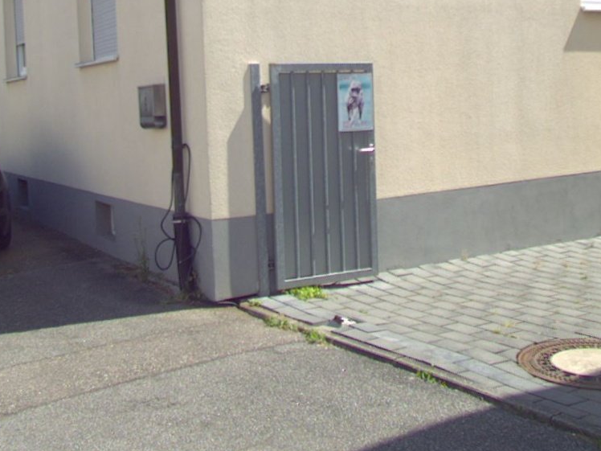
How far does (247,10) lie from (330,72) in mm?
782

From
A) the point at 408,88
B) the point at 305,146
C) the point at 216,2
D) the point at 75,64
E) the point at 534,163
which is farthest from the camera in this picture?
the point at 75,64

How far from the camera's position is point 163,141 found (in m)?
6.13

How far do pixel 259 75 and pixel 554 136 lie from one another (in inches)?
124

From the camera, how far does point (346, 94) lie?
5897mm

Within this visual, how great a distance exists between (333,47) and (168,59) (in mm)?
1252

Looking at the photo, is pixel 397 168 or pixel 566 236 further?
pixel 566 236

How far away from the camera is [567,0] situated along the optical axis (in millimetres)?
7291

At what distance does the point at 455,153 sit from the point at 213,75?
91.9 inches

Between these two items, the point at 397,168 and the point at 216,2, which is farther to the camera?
the point at 397,168

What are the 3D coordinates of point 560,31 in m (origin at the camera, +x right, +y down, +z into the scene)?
(2.38, -1.72, 7.28)

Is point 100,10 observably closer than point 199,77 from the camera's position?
No

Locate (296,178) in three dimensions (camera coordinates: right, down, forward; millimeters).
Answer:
(-35, -337, 5826)

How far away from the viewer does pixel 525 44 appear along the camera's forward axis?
278 inches

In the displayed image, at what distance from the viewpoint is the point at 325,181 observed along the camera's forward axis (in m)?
5.89

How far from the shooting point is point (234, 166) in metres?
5.57

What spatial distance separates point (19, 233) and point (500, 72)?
213 inches

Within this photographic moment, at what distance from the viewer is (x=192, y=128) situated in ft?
18.6

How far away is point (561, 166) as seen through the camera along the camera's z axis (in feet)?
24.4

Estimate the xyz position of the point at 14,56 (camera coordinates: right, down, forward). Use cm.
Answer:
(-389, -221, 1057)

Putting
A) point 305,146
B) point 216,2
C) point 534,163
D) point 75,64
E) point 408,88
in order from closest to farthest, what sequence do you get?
1. point 216,2
2. point 305,146
3. point 408,88
4. point 534,163
5. point 75,64

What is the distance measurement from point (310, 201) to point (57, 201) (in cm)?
410

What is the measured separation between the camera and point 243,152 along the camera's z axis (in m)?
5.63
